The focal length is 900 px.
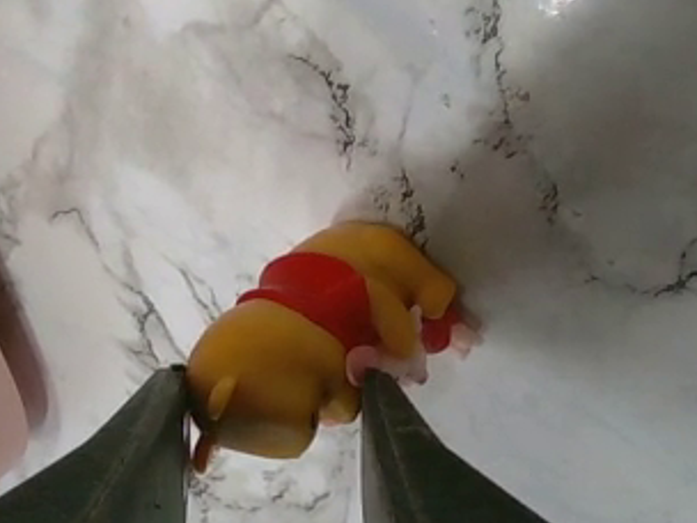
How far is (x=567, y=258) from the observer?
140mm

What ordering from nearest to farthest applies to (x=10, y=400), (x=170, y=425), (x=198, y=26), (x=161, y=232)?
1. (x=170, y=425)
2. (x=198, y=26)
3. (x=161, y=232)
4. (x=10, y=400)

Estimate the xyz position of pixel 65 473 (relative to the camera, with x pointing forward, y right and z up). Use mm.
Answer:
(97, -31, -23)

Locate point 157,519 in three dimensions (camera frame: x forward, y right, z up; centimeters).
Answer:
(10.6, -2.3, -3.1)

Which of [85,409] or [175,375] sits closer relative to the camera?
[175,375]

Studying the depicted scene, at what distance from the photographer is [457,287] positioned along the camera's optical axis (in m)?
0.159

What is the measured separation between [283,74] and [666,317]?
7.3cm

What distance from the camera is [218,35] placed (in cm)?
15.7

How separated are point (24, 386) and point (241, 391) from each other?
0.216 m

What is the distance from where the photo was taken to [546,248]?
0.142m

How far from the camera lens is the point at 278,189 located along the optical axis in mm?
172

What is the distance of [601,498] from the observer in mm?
169

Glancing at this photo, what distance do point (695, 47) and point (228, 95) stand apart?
0.085 metres

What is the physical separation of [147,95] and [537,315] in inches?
3.45

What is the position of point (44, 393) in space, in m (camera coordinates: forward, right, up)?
(0.314, -0.108, -0.047)

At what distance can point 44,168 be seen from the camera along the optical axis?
0.221 m

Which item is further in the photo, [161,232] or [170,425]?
[161,232]

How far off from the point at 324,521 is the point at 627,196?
0.147m

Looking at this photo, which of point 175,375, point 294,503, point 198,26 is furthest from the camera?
point 294,503

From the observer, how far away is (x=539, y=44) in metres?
0.122

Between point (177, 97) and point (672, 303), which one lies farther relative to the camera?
point (177, 97)

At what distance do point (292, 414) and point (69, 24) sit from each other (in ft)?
0.318

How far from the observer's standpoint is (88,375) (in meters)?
0.281
